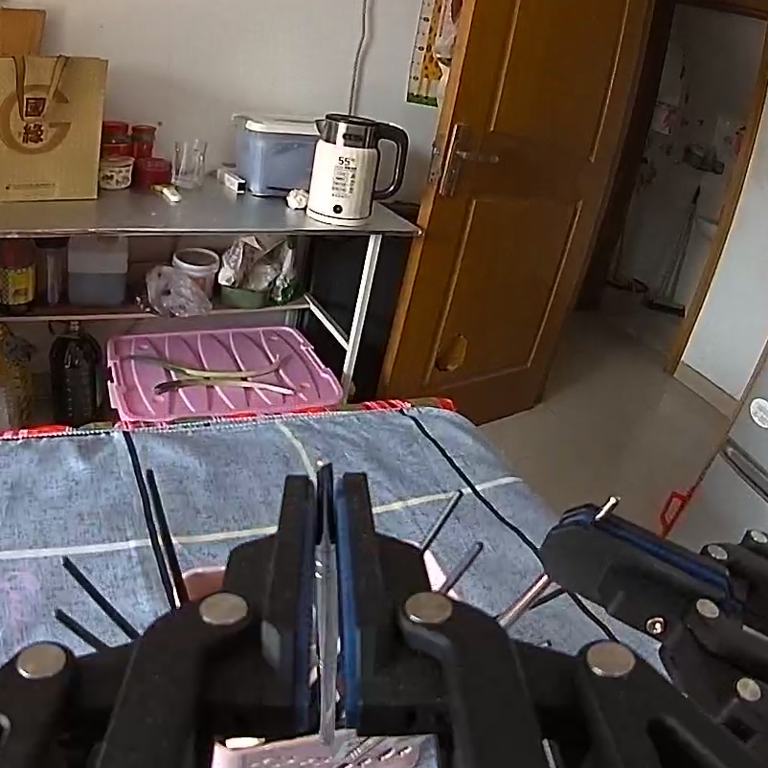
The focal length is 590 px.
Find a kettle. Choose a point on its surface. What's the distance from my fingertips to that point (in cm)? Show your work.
Where the fingertips would meet: pixel (319, 493), depth ≈ 13.1 cm
Kettle: pixel (342, 189), depth ≈ 125.9 cm
Ahead = object depth − fingertip depth = 125.9 − 13.1 = 112.8 cm
Right of the fingertips ≈ 4.7 cm
Down from the fingertips ≈ -36.4 cm
Straight-line distance = √(ahead² + right² + down²) = √(112.8² + 4.7² + (-36.4)²) = 118.6 cm
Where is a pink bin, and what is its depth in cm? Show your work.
Location: (135, 370)
Edges: (109, 381), (323, 364)
Size in the image = √((323 − 109)² + (381 − 364)²) = 215 px
True size ≈ 53.3 cm
Distance from the camera = focal length × true size / size in the image = 590 × 53.3 / 215 = 146.3 cm
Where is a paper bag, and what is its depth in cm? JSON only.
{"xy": [33, 111], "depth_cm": 106.3}
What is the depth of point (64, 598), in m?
0.39
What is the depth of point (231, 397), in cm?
132.0
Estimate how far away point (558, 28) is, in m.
1.31
